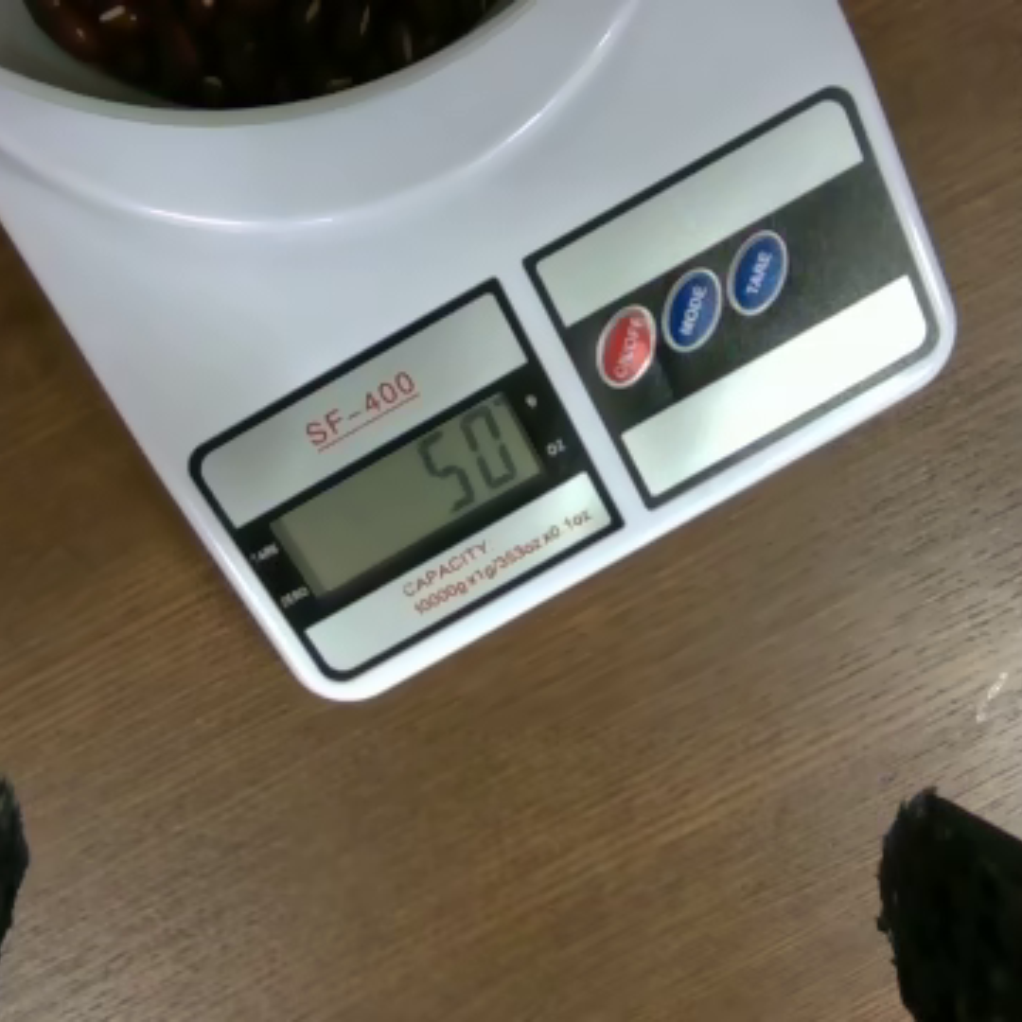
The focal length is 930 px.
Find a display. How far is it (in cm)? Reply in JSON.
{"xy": [464, 464], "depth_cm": 18.0}
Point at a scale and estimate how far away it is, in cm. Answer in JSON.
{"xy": [484, 299], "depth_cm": 17.2}
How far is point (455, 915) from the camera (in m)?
0.216
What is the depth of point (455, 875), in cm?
21.4
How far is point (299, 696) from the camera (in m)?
0.206
